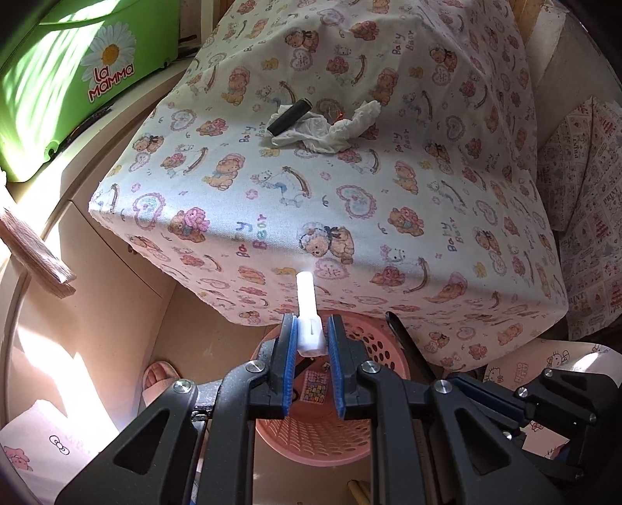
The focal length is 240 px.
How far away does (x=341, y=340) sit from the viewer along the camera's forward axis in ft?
0.32

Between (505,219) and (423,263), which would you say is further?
(505,219)

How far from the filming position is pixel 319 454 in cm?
26.9

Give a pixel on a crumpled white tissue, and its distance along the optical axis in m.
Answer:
[331, 128], 0.205 m

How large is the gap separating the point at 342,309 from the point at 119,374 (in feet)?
1.46

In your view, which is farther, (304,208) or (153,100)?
(153,100)

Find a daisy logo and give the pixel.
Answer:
[110,54]

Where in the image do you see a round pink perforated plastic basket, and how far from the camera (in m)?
[389, 350], 0.350 m

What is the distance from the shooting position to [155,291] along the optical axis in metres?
0.44

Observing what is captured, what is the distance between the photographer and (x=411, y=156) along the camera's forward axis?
237 mm

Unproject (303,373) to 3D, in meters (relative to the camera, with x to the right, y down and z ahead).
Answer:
(-0.013, 0.258, 0.494)

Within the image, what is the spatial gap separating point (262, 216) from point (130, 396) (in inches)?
20.55

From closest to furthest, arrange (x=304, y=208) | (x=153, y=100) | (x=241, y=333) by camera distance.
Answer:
(x=304, y=208)
(x=153, y=100)
(x=241, y=333)

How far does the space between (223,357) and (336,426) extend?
0.29 metres

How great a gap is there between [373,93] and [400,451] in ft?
0.98

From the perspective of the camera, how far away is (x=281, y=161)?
0.20m

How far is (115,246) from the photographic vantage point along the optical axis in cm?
28.2

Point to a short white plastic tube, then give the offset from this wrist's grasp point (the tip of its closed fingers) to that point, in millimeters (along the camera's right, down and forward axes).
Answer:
(307, 307), offset (-1, -7, 7)

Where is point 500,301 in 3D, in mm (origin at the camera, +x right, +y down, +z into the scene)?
(180, 40, 169)

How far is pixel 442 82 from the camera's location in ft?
0.64

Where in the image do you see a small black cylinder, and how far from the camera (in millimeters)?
(290, 117), 199 millimeters

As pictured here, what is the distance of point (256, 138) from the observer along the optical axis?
21.3 centimetres
